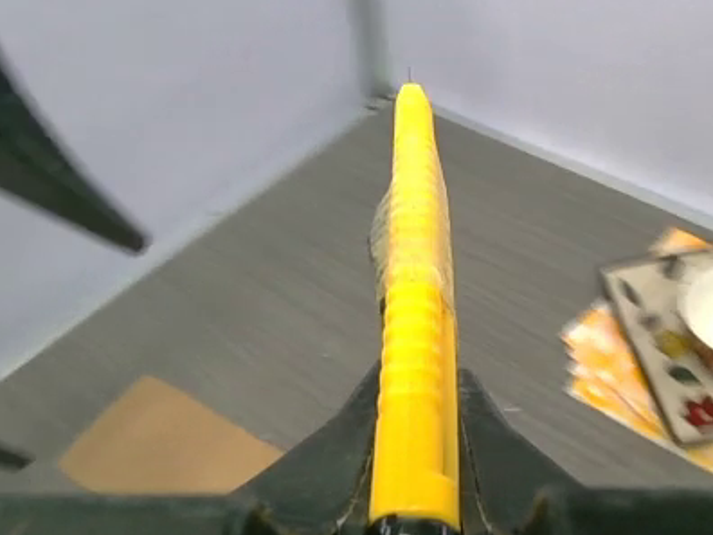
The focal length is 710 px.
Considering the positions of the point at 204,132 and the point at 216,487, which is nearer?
the point at 216,487

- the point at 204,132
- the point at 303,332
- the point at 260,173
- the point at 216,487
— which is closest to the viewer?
the point at 216,487

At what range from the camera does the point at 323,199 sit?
2.902 feet

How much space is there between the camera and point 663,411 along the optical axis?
58.6cm

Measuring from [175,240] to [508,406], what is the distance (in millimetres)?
484

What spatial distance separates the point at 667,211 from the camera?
2.578 feet

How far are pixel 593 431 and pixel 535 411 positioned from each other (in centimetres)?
5.4

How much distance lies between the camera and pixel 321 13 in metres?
0.94

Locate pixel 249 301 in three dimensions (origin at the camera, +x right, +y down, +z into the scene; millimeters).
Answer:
(-114, 38, 780)

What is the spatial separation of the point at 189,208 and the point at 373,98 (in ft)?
1.07

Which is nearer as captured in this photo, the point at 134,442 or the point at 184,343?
the point at 134,442

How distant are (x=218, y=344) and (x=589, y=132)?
1.648 feet

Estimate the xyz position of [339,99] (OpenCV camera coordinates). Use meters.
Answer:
(-0.023, -0.241, 1.035)

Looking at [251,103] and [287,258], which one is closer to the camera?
[287,258]

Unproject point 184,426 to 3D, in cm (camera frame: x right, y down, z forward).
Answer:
(-8.4, 7.9, 35.7)

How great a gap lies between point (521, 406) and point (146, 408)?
1.231 ft

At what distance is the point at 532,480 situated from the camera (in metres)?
0.08

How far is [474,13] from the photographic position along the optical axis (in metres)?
0.87

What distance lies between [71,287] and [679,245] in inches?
27.14

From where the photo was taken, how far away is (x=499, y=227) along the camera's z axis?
0.81 metres

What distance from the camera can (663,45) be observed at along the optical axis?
71.0 centimetres

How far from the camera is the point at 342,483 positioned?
0.271 ft

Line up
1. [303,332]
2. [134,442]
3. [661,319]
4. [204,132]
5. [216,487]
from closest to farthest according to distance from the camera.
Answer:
[216,487] → [134,442] → [661,319] → [303,332] → [204,132]
